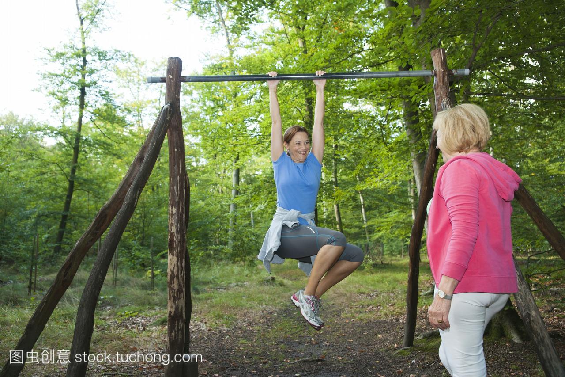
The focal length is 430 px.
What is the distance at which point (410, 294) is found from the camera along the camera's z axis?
17.4ft

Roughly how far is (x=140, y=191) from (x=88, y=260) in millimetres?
11844

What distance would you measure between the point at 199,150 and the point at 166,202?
10106 millimetres

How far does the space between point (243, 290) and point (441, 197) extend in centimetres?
948

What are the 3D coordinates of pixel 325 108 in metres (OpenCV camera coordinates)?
(1.17, -2.14, 11.45)

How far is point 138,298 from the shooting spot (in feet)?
28.9

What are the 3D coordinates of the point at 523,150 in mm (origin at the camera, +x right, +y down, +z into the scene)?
(5403, -860, 9523)

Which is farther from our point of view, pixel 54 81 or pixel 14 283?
pixel 54 81

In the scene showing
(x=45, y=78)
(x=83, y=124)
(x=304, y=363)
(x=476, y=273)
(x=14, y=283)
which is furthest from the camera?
(x=83, y=124)

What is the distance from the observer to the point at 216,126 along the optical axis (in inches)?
576

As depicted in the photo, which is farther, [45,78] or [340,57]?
[45,78]

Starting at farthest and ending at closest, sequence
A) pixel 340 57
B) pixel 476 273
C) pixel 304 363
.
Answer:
pixel 340 57 → pixel 304 363 → pixel 476 273

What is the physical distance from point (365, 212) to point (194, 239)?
11.1 meters

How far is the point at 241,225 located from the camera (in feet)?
53.8

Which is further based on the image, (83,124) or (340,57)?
(83,124)

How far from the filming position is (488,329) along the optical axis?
5.34 metres

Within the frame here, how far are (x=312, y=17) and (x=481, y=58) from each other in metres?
6.63

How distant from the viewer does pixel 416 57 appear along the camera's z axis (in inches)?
271

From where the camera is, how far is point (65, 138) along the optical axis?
15.7 m

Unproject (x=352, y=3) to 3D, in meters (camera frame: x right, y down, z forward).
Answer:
(1.13, -2.95, 6.80)

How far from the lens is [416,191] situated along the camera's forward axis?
12547mm

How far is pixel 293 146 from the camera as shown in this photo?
12.5 feet

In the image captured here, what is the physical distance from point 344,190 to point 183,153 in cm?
873
